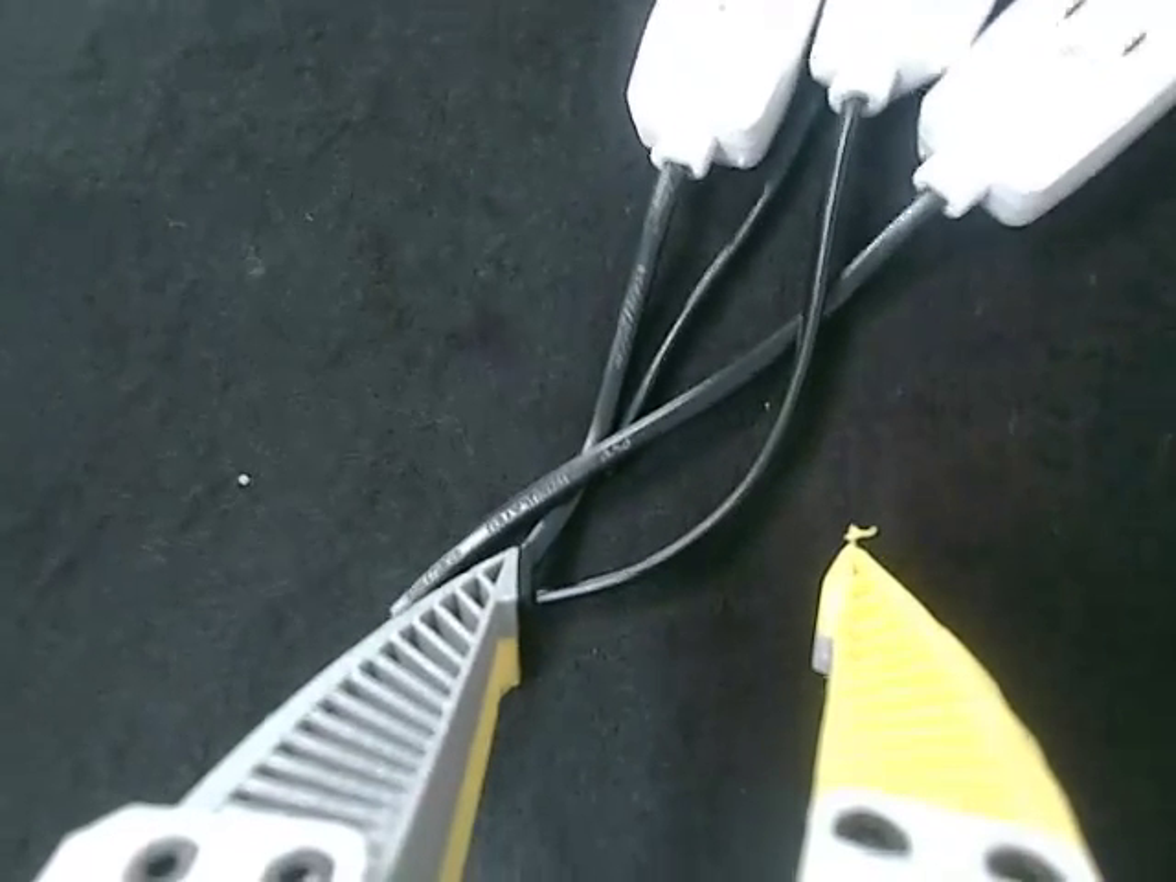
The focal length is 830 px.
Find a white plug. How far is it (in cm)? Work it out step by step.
Location: (717, 68)
Opposite edges: (638, 55), (790, 98)
Size in the image = √((790 - 638)² + (98 - 55)²) = 158 px
Physical size ≈ 3.1 cm
Depth = focal length · physical size / size in the image = 830 · 3.1 / 158 = 16.3 cm
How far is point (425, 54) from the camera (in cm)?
20.1
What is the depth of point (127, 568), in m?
0.191
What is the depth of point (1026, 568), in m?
0.144
